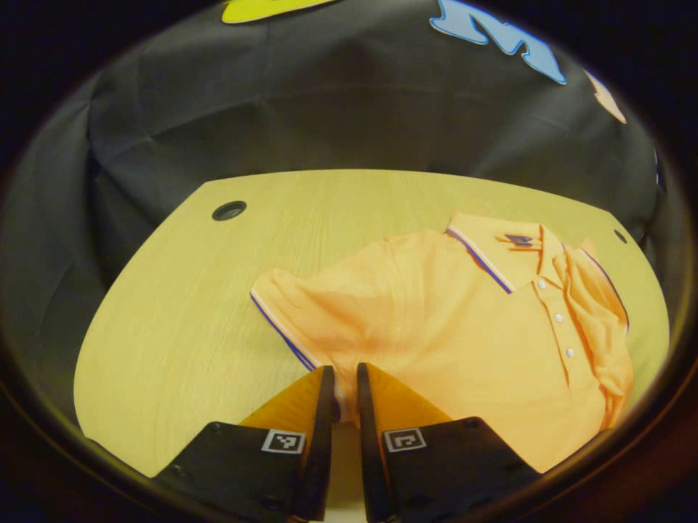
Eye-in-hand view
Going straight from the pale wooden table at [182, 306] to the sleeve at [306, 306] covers 0.134 m.
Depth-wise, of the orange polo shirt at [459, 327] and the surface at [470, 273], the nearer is the orange polo shirt at [459, 327].
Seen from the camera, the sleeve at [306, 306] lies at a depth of 0.179 m.
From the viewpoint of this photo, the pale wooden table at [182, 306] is 0.187 m away.
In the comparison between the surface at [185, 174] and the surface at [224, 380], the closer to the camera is the surface at [224, 380].
